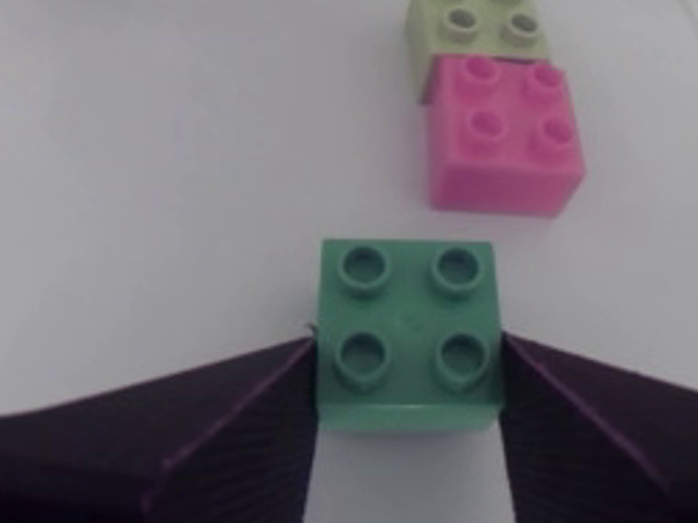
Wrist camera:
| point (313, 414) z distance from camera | 104 mm |
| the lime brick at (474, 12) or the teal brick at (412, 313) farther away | The lime brick |
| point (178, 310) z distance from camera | 131 mm |
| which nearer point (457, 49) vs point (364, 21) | Point (457, 49) |
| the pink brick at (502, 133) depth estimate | 130 mm |
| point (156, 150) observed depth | 148 mm |
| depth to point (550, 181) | 134 mm |
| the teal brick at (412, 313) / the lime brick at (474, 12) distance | 83 mm |
